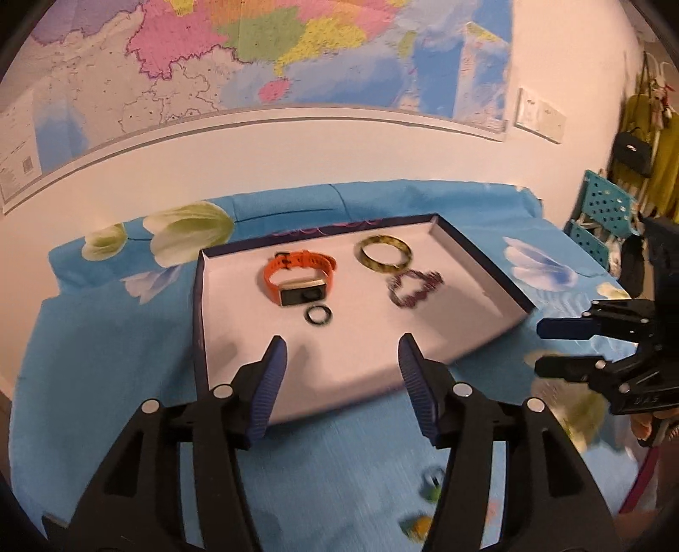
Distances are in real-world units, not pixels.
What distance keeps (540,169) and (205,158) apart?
0.712 metres

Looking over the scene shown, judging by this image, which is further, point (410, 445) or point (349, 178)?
point (349, 178)

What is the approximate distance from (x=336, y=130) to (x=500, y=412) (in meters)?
0.335

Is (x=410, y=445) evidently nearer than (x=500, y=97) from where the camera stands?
Yes

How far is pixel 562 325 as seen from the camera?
149 millimetres

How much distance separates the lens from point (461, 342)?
21.2 cm

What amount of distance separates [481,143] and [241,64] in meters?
0.410

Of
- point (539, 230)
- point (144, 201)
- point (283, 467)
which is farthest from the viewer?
point (539, 230)

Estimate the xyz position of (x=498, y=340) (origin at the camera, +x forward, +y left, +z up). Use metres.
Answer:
(0.212, -0.149, -0.063)

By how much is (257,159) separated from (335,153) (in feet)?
0.335

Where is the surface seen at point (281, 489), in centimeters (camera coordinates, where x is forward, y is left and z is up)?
(11.6, 3.6, -13.2)

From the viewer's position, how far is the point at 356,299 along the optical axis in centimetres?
24.2

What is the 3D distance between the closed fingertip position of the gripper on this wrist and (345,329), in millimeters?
86

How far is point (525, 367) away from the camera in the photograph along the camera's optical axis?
0.189 m

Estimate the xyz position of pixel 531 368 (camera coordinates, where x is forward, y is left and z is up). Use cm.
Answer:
(18.7, -18.0, -9.0)

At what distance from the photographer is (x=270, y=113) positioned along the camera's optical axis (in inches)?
10.21

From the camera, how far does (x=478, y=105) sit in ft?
1.088

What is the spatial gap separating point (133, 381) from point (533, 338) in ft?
1.239

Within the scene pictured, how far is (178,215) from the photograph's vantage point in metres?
0.276

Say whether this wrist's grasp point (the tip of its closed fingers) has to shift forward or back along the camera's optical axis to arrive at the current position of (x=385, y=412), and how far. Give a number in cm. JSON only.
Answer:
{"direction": "forward", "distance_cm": 3.3}

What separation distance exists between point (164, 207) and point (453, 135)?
44.4 cm

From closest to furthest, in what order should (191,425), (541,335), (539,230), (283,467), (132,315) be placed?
(191,425)
(283,467)
(541,335)
(132,315)
(539,230)

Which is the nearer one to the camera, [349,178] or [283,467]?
[283,467]

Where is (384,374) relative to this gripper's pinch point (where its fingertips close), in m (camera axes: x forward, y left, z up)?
(0.055, -0.033, -0.041)

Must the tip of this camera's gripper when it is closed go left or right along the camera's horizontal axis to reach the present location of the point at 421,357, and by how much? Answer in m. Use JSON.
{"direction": "right", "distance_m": 0.032}

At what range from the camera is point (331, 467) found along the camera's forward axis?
0.431 feet

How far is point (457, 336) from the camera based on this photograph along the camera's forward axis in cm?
21.6
